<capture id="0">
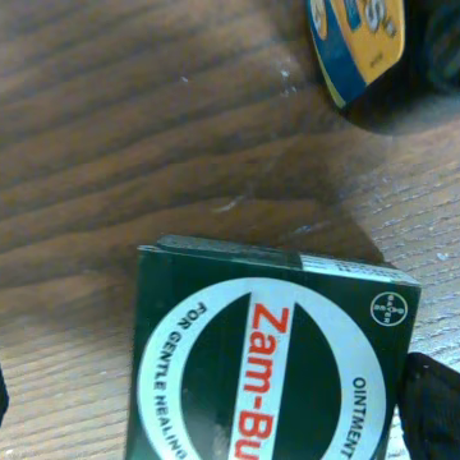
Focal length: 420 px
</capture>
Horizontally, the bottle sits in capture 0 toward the right.
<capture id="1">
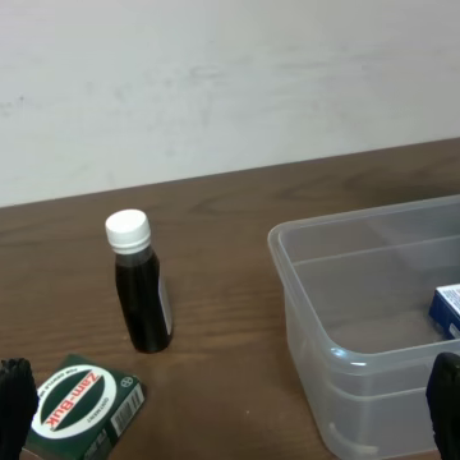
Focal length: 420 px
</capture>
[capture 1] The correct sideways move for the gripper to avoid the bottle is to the right.
